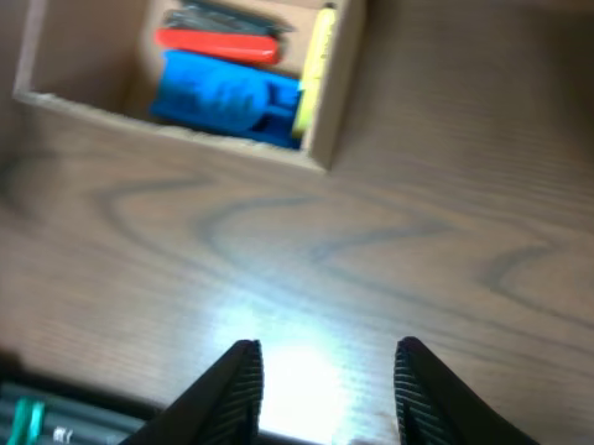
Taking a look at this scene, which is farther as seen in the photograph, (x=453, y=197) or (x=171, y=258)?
(x=171, y=258)

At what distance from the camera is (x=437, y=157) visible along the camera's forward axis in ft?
1.017

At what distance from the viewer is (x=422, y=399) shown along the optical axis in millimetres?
68

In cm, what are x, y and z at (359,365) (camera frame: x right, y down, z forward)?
(5.1, 11.6, 32.2)

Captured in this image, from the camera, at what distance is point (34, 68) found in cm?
26.5

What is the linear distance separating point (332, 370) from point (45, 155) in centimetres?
31.4

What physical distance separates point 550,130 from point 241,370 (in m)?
0.315

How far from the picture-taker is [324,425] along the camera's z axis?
1.076ft

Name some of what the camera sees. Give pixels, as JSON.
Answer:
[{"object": "container", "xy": [171, 127]}]

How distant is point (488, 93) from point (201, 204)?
0.820 ft

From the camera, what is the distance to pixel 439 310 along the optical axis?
310mm

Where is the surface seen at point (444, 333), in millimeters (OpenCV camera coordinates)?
(117, 88, 310)

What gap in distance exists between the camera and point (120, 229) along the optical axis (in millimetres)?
361

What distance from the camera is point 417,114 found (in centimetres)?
31.3

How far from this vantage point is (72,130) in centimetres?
36.8

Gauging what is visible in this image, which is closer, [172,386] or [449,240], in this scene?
[449,240]

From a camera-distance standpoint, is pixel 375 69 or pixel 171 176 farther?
pixel 171 176

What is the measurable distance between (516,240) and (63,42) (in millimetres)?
356
